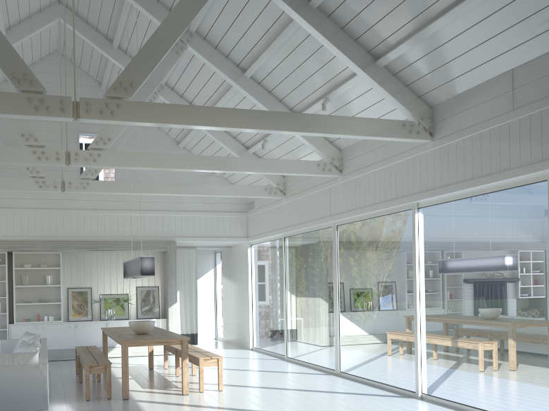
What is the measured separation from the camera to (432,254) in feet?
24.4

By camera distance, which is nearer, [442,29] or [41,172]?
[442,29]

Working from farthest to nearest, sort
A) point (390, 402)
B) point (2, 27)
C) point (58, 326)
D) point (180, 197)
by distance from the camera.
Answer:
1. point (180, 197)
2. point (58, 326)
3. point (2, 27)
4. point (390, 402)

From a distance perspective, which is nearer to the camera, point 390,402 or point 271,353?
point 390,402

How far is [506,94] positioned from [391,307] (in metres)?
3.11

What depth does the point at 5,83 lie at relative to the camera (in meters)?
12.4

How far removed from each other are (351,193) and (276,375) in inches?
120

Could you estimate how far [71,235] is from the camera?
12.4 metres

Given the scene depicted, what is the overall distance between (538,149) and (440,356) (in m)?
2.64

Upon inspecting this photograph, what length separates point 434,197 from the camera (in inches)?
289

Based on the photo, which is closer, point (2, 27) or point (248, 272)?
point (2, 27)

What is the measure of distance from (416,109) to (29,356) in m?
5.28

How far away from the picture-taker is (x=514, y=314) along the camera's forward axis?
20.1ft

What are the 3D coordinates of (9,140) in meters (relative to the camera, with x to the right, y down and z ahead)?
(-4.34, -1.07, 10.13)

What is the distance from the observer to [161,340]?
7.82m

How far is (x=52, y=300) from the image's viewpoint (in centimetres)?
1259

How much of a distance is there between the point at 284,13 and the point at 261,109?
254 cm

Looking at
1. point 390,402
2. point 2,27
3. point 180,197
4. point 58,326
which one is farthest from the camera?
point 180,197

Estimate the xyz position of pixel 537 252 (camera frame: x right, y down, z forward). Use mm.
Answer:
(2460, 452, 5906)

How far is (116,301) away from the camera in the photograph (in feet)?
42.3

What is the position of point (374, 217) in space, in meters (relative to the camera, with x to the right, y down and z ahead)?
(1.38, 0.18, 8.65)

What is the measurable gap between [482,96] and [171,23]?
3267 mm

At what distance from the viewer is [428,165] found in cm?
749
